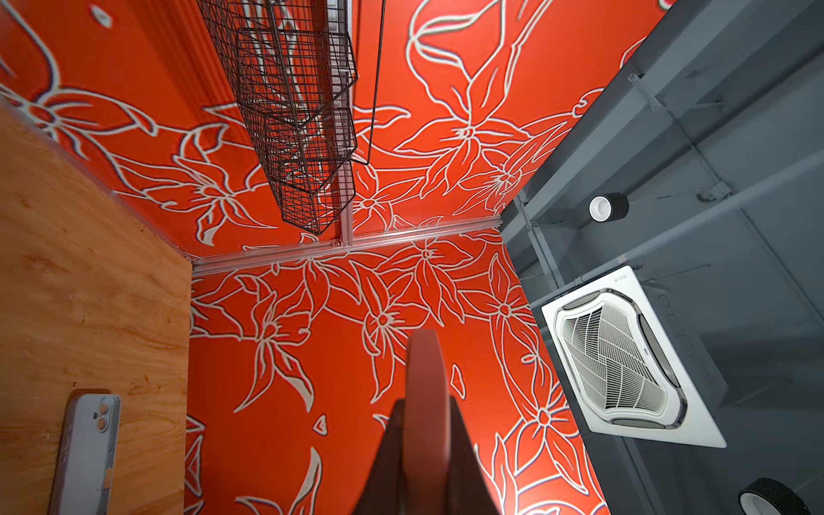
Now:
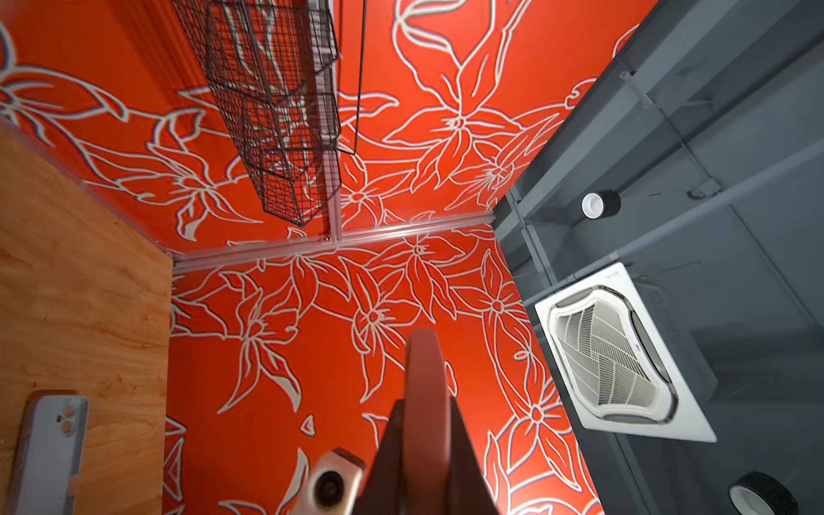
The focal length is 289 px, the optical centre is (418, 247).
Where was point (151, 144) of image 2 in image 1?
[176, 156]
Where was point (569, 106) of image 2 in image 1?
[577, 114]
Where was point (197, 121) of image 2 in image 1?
[220, 134]
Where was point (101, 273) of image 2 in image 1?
[129, 278]
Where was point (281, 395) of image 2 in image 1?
[295, 396]
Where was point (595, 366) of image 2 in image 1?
[603, 370]
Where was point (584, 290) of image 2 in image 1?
[591, 293]
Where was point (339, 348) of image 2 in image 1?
[350, 350]
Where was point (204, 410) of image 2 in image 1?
[222, 409]
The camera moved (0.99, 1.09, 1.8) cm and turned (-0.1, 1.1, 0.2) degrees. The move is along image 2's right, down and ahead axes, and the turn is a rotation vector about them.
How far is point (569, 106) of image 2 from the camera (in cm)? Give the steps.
Same point in image 1: (577, 114)
Lens distortion: small, but non-square pixels can throw off triangulation
Estimated depth ≈ 65.2 cm
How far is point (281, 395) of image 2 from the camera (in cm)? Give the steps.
Same point in image 1: (295, 396)
Lens distortion: small, but non-square pixels can throw off triangulation
Estimated depth ≈ 69.9 cm
